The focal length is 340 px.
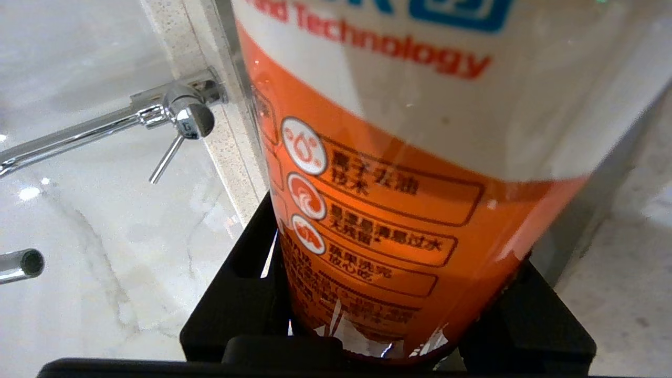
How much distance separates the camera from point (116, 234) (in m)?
0.555

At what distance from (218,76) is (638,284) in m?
0.442

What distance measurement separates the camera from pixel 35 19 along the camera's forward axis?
0.369 meters

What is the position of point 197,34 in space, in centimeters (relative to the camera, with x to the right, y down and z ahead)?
(-17.9, -20.3, 43.2)

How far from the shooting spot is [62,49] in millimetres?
394

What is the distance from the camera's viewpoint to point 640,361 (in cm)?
10.0

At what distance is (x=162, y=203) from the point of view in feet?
1.871

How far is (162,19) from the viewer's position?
16.54 inches

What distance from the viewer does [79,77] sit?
0.416m

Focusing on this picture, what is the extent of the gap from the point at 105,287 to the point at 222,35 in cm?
49.7

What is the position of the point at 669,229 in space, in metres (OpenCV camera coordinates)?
(0.077, 0.008, 0.078)

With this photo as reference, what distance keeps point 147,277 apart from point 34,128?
1.054 feet

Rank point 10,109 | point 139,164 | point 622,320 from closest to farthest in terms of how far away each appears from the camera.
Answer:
point 622,320 < point 10,109 < point 139,164

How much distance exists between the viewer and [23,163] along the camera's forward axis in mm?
372

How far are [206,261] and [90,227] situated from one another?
22.2 centimetres

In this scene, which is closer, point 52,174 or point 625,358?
point 625,358

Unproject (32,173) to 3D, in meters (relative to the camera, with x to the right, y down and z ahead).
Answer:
(-0.402, -0.026, 0.444)

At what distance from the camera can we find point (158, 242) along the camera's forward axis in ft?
1.989

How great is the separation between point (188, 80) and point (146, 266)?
36.7 cm

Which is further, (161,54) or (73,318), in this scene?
(73,318)

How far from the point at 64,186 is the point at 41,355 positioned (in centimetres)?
34.1

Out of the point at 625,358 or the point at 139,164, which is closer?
the point at 625,358

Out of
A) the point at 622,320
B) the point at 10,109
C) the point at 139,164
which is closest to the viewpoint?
the point at 622,320
